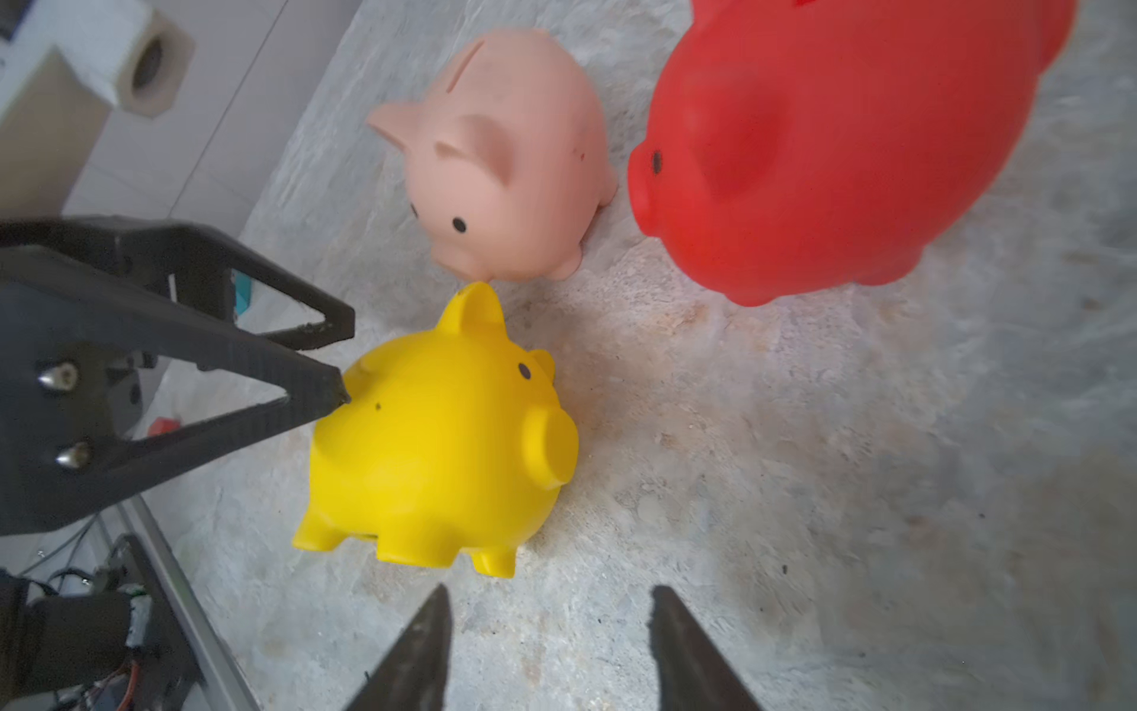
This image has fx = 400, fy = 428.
The yellow piggy bank has a depth from the camera of six inches.
The true width of the pink pig is four inches.
The estimated distance from the pink pig @ 503,141 to the yellow piggy bank @ 444,460 is five inches.
The pink pig appears at a camera distance of seven inches.
